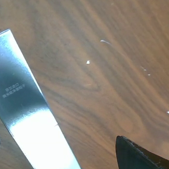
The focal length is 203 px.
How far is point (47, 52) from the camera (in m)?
0.191
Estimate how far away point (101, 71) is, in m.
0.219
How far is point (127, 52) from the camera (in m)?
0.223
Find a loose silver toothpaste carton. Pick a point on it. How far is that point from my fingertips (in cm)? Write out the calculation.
Where the fingertips would meet: at (56, 140), depth ≈ 14.8 cm
Loose silver toothpaste carton: at (22, 110), depth ≈ 15.4 cm
Ahead = object depth - fingertip depth = 15.4 - 14.8 = 0.6 cm
Right of the fingertips ≈ -2.6 cm
Down from the fingertips ≈ -2.2 cm
Total distance = sqrt(ahead^2 + right^2 + down^2) = sqrt(0.6^2 + (-2.6)^2 + (-2.2)^2) = 3.5 cm
